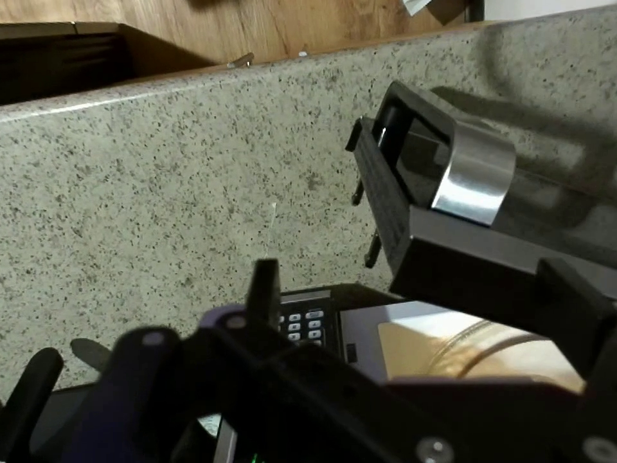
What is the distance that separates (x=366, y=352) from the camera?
0.452 metres

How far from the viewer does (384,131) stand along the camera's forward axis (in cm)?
35.8

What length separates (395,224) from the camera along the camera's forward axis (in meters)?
0.218

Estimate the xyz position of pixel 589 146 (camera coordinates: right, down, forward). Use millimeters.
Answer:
(275, -84, 456)

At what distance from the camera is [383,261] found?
0.497 meters

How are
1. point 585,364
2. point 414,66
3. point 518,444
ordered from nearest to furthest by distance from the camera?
point 518,444 → point 585,364 → point 414,66

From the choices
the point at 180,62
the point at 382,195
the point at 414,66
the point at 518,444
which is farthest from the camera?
the point at 180,62

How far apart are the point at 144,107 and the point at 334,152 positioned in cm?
18.0

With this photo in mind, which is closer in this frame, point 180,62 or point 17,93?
point 17,93

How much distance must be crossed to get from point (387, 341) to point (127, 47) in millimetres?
1044

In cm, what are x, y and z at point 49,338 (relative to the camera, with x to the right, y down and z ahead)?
(-29.1, 12.1, 54.0)

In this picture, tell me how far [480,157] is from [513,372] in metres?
0.359

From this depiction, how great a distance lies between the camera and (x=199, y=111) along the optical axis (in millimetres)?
439

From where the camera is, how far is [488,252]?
0.196m

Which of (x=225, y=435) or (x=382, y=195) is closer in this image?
(x=382, y=195)

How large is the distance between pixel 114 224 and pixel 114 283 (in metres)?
0.070

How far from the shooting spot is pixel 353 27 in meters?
1.154

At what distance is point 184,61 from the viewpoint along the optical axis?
1.183 m

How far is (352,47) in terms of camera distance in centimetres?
43.9

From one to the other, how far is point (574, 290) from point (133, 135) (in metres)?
0.411

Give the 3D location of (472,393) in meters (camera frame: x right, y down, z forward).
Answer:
(0.033, 0.032, 0.093)

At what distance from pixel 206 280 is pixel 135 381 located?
423 mm

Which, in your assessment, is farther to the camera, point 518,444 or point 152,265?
point 152,265
